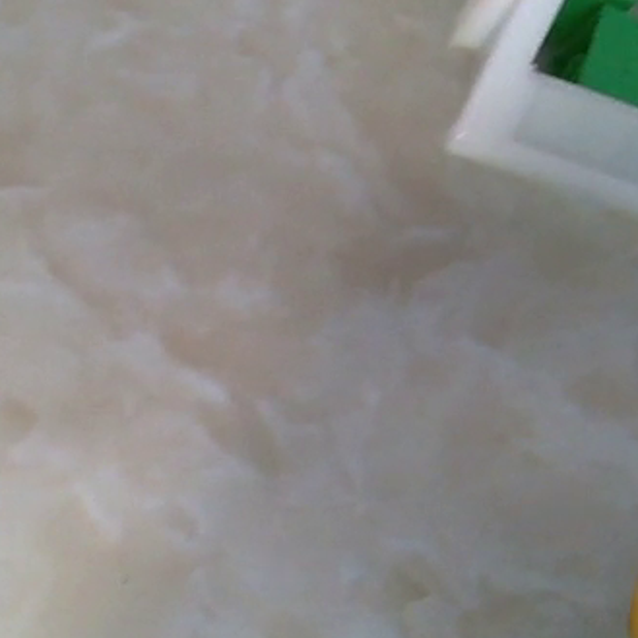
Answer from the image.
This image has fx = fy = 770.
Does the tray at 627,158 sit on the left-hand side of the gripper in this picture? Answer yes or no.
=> No
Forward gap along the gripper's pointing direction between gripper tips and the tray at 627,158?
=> Counting only the direction the gripper points, the tray at 627,158 is ahead of the jaw tips by 14.7 cm.
